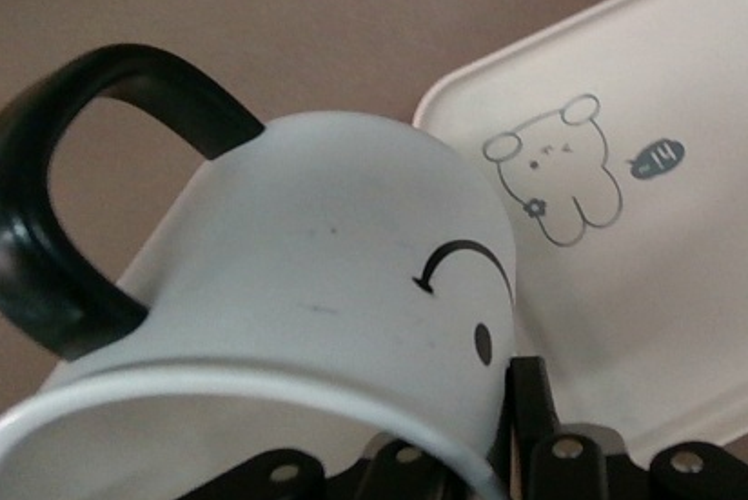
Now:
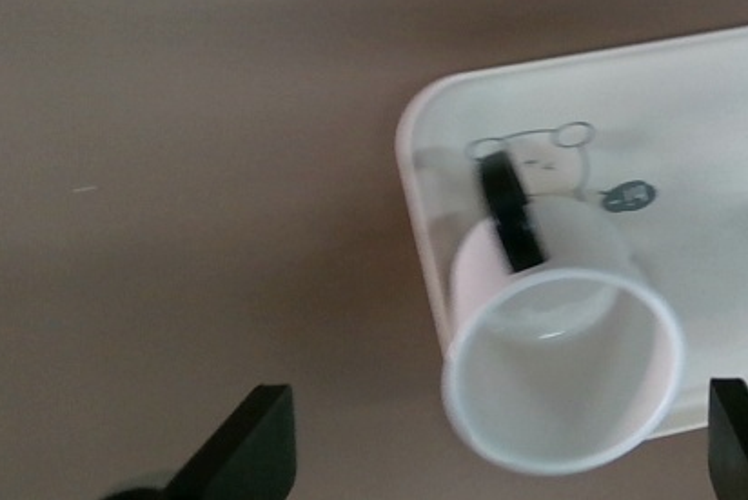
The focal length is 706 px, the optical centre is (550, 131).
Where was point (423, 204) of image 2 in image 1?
hidden
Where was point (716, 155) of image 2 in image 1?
[731, 92]
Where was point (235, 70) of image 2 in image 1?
hidden
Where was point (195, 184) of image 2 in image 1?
hidden
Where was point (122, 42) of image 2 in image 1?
[145, 133]
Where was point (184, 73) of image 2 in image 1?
hidden
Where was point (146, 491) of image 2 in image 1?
on the gripper
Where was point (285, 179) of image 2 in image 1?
hidden
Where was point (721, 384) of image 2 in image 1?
on the gripper
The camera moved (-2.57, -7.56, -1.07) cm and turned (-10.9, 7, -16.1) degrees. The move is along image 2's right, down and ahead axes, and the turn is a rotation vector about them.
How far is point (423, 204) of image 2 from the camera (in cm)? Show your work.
Match in image 1: hidden, so can't triangulate
Depth ≈ 33.5 cm
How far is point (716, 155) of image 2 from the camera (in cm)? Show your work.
Match in image 1: (731, 92)
Lens distortion: small
Without the rotation = (731, 92) rotated by (10.9, -7, 16.1) degrees = (668, -1)
Disparity in y = -1 - 155 = -156 px
Pixels from centre = -1 - 131 = -132 px
Depth = (focal length × move down - pixels from centre × move ahead) / disparity = (706 × (-7.56) - (-132) × (-1.07)) / (-156) = (-5337.36 - 141.24) / (-156) = -5478.6 / (-156) = 35.1 cm
